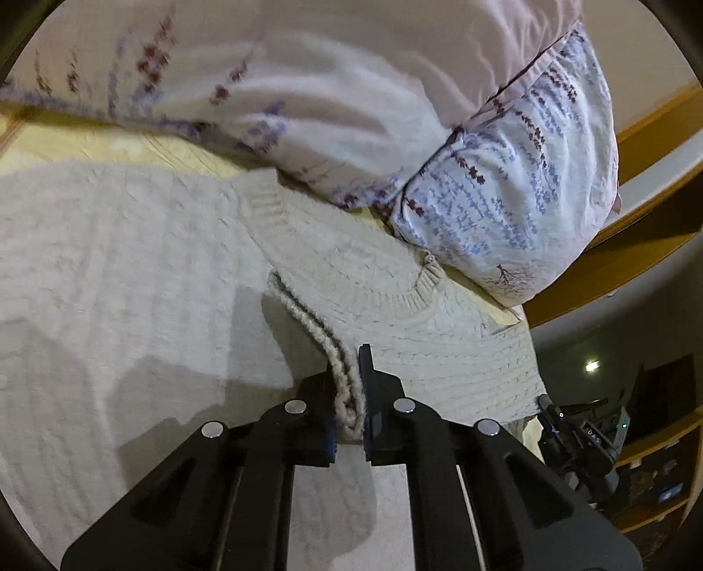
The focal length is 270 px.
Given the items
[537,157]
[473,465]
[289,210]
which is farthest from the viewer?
[537,157]

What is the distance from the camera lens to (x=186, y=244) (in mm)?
117

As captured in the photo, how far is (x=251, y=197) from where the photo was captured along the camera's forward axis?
6.02 inches

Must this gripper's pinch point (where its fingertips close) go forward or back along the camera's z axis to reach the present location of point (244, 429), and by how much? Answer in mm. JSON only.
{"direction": "back", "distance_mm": 61}

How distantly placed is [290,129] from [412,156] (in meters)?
0.10

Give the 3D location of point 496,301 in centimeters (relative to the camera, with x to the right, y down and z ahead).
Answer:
(25.9, 2.9, 42.9)

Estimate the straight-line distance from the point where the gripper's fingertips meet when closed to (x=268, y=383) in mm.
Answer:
43

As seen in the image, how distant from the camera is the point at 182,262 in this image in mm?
112

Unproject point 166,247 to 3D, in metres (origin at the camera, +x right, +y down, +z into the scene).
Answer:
(-0.089, -0.018, 0.108)

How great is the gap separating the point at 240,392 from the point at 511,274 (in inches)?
13.76

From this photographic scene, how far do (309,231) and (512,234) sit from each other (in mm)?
225

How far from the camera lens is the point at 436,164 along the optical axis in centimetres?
22.8

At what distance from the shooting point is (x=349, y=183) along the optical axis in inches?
7.77

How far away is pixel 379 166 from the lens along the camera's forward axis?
188 millimetres

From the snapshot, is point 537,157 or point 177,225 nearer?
point 177,225

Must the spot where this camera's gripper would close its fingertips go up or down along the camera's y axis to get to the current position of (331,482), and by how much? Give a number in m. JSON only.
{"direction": "down", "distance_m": 0.070}

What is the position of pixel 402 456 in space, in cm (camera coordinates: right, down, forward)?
(1.5, 4.8, 6.4)

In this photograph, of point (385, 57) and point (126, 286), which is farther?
point (385, 57)

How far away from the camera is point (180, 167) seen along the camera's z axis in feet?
0.43

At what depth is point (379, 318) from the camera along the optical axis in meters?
0.20

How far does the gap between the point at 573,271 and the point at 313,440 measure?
1.80m

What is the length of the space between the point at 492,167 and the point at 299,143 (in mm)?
174

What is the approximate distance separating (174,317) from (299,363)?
0.225 feet

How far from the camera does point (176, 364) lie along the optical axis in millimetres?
94

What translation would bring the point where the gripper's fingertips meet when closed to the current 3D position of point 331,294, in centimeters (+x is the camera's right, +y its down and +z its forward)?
(-1.2, -2.9, 4.4)

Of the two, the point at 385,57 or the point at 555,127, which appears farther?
the point at 555,127

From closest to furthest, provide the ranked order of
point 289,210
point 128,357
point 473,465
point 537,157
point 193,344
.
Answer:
1. point 473,465
2. point 128,357
3. point 193,344
4. point 289,210
5. point 537,157
